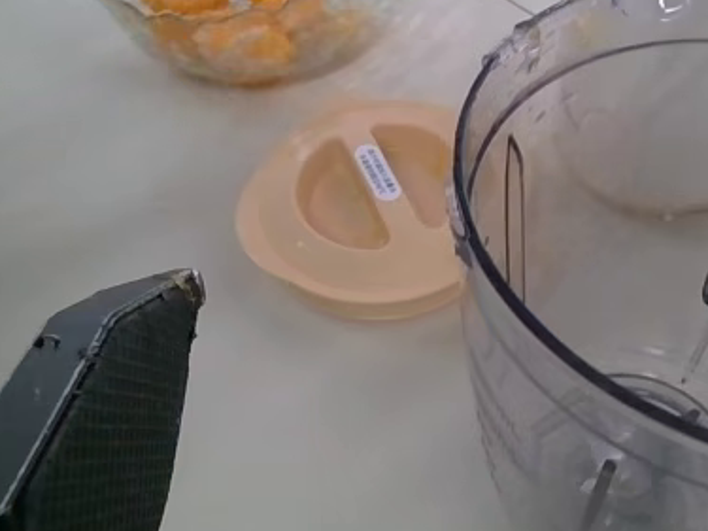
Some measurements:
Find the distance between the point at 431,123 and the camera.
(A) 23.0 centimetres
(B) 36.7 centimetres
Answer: (B) 36.7 centimetres
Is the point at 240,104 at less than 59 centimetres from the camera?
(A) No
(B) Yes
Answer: (B) Yes
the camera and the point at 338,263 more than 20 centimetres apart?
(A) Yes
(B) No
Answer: (A) Yes
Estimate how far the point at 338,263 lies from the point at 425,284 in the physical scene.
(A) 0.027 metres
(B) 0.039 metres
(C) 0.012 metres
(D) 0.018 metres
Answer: (B) 0.039 metres
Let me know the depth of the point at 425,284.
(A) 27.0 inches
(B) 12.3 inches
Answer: (B) 12.3 inches
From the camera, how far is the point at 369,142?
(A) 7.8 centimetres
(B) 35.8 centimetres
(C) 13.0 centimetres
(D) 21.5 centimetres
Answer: (B) 35.8 centimetres
